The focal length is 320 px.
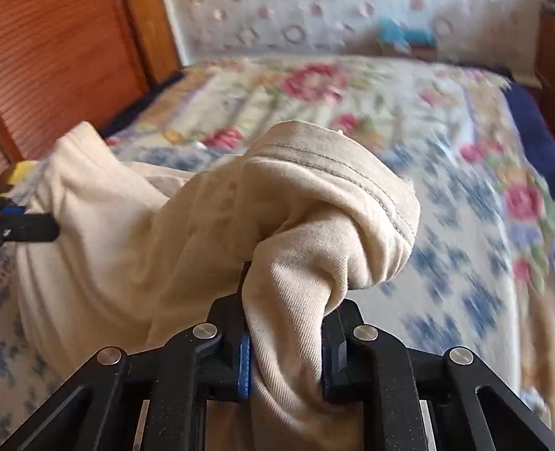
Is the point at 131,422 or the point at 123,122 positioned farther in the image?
the point at 123,122

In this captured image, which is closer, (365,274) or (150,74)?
(365,274)

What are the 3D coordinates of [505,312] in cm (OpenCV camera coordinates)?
(14.9, 6.2, 16.4)

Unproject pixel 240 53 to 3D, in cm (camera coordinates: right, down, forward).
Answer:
(-26.5, -118.6, 194.6)

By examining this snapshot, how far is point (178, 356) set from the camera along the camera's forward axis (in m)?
0.066

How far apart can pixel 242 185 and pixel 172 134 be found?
2.975ft

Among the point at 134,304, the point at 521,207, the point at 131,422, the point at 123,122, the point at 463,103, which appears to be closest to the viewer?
the point at 131,422

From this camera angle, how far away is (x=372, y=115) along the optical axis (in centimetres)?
84.0

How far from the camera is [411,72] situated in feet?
3.280

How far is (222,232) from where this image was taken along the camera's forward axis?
0.113 metres

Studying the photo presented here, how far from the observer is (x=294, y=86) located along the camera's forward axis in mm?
1032

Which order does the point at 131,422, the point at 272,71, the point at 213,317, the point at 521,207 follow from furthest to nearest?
the point at 272,71 → the point at 521,207 → the point at 213,317 → the point at 131,422

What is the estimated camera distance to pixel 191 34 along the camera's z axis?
6.312 ft

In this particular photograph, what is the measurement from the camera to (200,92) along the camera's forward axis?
3.501 feet

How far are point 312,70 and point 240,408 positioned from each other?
120.8 centimetres

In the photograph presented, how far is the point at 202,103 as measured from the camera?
40.55 inches

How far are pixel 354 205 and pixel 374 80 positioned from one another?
1067 millimetres

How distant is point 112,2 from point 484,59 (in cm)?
198.3

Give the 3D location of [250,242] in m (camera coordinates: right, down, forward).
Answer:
(-0.009, 0.006, 0.103)

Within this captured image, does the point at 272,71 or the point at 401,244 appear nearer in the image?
the point at 401,244

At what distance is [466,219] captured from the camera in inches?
8.71

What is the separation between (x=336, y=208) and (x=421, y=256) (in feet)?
0.499

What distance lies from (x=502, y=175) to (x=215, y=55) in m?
2.054
